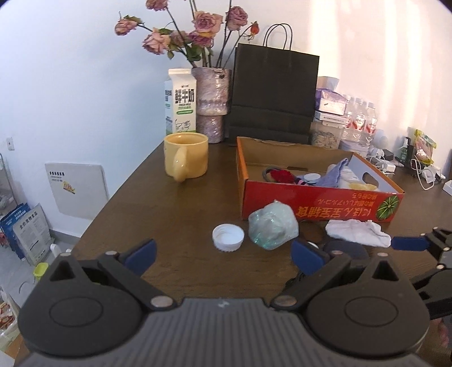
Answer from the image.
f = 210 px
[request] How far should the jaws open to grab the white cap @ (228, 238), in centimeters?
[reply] 4.2 centimeters.
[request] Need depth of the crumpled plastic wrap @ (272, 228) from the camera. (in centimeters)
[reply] 25.3 centimeters.
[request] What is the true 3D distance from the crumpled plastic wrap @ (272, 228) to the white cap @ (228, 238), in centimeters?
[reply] 6.0 centimeters.
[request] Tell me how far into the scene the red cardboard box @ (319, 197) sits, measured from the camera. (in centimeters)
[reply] 30.3 centimeters.
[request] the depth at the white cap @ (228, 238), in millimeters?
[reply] 273 millimeters.
